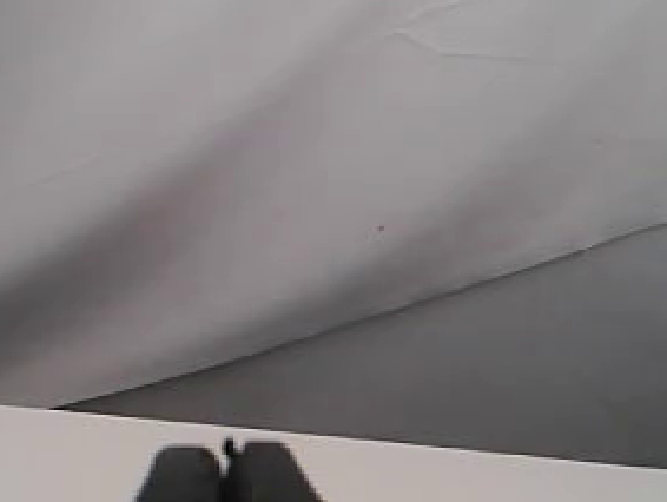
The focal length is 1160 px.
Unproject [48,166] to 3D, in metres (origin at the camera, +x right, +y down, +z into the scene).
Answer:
(-0.223, -0.067, 0.892)

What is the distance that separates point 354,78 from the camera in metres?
0.919

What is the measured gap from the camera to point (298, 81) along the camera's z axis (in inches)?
35.77

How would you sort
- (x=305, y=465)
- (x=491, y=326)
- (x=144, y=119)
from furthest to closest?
(x=491, y=326), (x=144, y=119), (x=305, y=465)

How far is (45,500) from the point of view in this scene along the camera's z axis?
0.599 meters

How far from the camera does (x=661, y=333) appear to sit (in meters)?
1.039

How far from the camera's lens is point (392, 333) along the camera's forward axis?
3.256 feet

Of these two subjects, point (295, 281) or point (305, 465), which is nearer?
point (305, 465)

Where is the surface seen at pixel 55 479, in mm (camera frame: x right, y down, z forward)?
(-152, 125, 623)

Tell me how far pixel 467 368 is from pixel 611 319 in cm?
12.9

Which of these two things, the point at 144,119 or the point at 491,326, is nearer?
the point at 144,119

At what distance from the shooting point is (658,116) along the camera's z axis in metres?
0.975

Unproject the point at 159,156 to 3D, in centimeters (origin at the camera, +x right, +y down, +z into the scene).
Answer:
(-13.7, -7.4, 90.4)

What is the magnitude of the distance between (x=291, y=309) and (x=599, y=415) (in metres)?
0.297

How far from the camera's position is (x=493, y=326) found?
100.8 centimetres

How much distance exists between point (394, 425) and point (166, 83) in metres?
0.359

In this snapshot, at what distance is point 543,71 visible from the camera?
3.104 feet

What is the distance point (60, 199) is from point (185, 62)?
14.6cm

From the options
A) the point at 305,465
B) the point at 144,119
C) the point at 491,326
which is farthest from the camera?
the point at 491,326

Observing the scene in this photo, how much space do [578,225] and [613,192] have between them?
0.038m

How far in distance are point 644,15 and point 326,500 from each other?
1.651ft

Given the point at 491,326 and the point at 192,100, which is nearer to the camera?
the point at 192,100

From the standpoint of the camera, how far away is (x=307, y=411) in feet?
3.274
